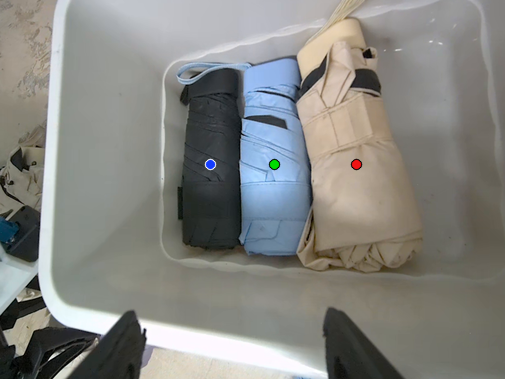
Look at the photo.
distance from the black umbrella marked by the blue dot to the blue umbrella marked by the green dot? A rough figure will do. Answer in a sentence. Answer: The actual distance between the black umbrella marked by the blue dot and the blue umbrella marked by the green dot is close to 6 cm.
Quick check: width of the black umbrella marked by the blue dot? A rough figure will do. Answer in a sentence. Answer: The black umbrella marked by the blue dot has a width of 5 cm.
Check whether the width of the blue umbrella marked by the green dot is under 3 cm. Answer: No
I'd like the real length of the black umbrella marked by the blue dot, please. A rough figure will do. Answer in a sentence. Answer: Along its longest axis, the black umbrella marked by the blue dot measures 16 cm.
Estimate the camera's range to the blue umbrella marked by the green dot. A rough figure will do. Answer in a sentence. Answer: From the viewpoint of this photo, the blue umbrella marked by the green dot is 23 cm away.
